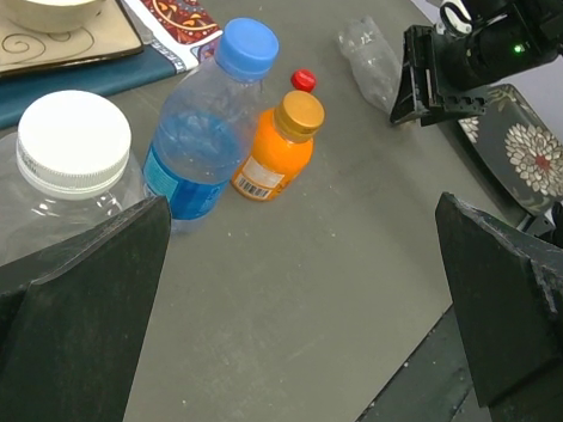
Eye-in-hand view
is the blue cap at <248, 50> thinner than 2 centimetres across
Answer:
No
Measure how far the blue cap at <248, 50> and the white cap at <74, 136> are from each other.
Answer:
10.8 centimetres
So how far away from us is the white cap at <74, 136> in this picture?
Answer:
17.3 centimetres
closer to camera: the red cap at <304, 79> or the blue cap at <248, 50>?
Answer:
The blue cap
